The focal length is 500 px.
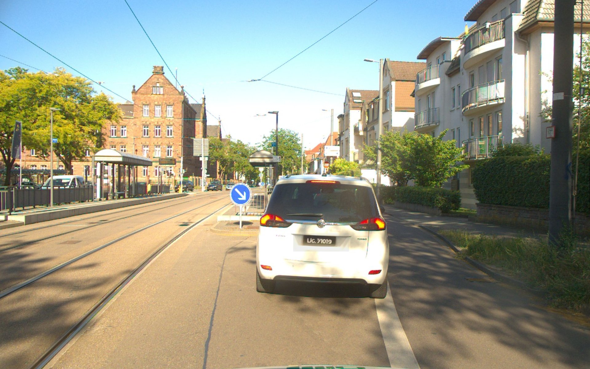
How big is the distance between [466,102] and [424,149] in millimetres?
3533

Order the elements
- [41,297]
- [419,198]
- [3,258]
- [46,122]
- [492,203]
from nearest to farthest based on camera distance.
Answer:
[41,297] < [3,258] < [492,203] < [419,198] < [46,122]

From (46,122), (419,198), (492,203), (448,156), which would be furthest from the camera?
(46,122)

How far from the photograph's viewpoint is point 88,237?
44.7 feet

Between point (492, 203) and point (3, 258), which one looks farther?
point (492, 203)

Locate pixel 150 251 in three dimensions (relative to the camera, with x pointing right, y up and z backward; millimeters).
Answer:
(-3305, -1478, -10988)

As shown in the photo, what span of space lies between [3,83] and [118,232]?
172ft

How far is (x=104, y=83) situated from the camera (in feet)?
69.0

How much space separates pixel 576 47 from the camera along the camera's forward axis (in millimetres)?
8681

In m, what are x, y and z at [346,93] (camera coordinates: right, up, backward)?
(6.53, 11.75, -69.51)

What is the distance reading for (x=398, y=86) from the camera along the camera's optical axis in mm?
50034

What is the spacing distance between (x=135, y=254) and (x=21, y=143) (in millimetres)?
39861

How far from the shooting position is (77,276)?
26.7 feet

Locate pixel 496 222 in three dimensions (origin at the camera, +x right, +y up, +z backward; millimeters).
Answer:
(7050, -1392, -17771)

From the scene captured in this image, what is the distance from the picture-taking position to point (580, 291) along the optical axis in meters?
6.27

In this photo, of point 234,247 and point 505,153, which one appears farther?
point 505,153

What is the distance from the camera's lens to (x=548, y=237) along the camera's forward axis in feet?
26.8

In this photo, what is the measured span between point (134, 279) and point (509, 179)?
13.1 meters

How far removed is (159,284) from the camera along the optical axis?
744cm

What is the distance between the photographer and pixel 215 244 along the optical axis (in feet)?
40.5

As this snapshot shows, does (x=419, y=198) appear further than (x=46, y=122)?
No

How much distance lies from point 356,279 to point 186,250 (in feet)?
19.7

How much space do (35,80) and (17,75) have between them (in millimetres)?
8704
